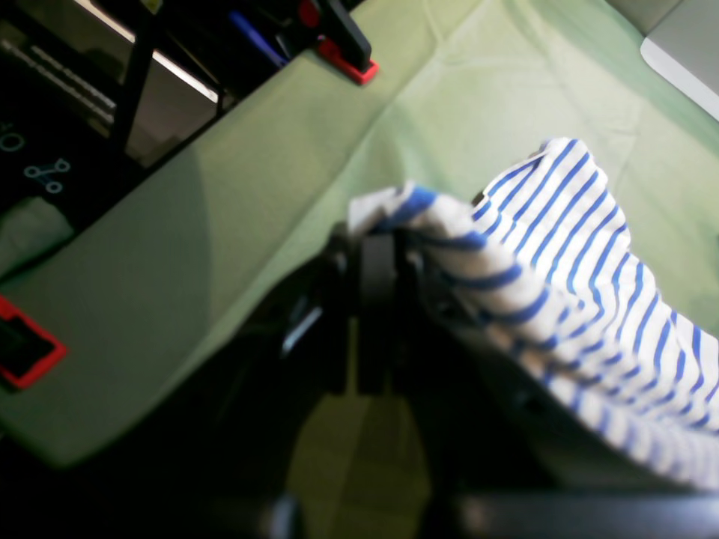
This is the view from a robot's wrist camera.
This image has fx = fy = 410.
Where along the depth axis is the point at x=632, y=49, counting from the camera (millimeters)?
Approximately 559 mm
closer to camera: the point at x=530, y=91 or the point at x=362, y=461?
The point at x=362, y=461
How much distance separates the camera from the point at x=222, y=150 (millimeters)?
Approximately 319 mm
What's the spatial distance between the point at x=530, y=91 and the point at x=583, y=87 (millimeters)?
Approximately 88 mm
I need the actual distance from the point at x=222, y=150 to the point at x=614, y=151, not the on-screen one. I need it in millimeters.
Approximately 422 mm
